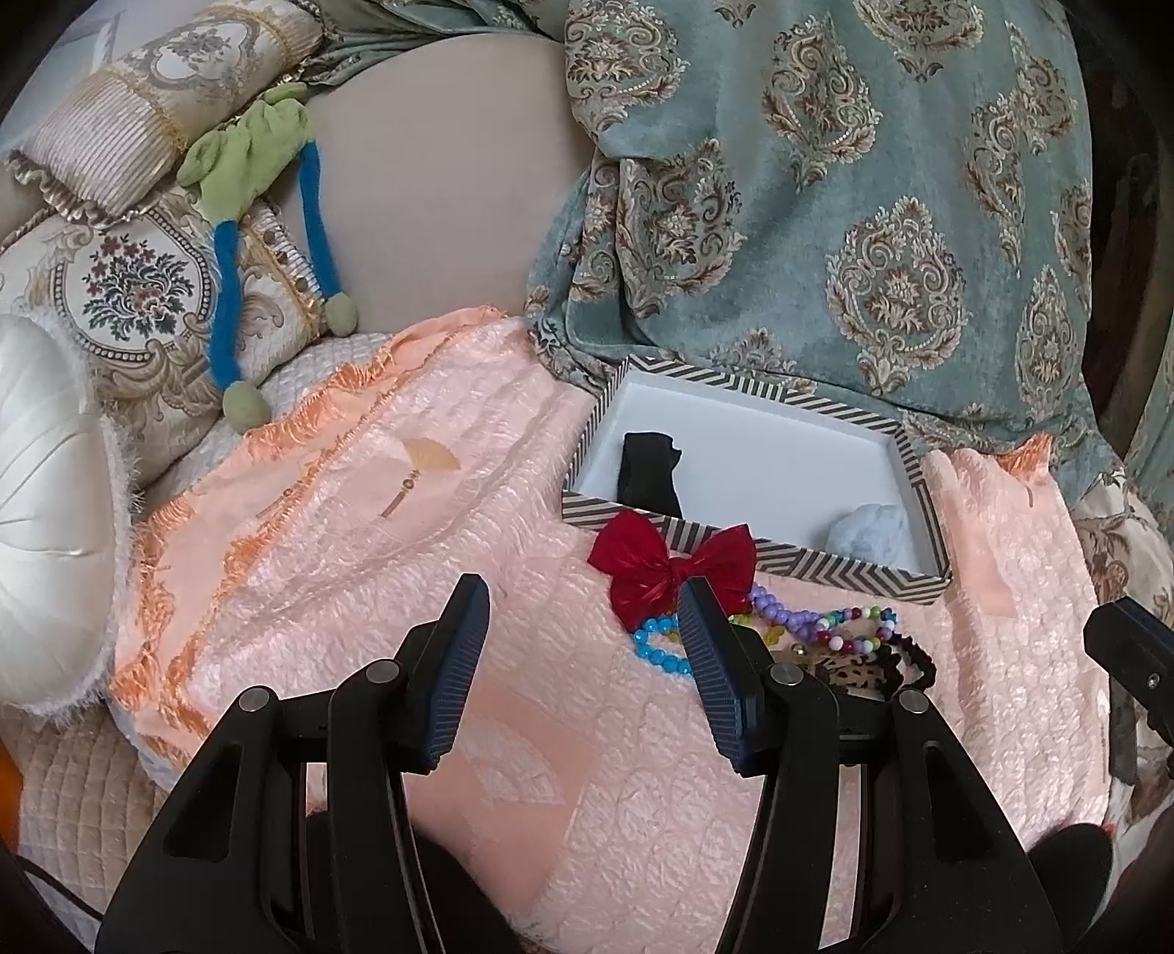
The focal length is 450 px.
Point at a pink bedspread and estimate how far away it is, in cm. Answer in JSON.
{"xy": [585, 793], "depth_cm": 20.2}
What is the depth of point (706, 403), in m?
0.483
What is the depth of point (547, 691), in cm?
24.7
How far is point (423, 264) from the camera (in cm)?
62.6
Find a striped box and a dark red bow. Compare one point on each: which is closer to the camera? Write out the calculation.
Striped box: at (585, 511), depth ≈ 33.6 cm
Dark red bow: at (629, 551), depth ≈ 29.9 cm
Depths: 29.9 < 33.6
Answer: dark red bow
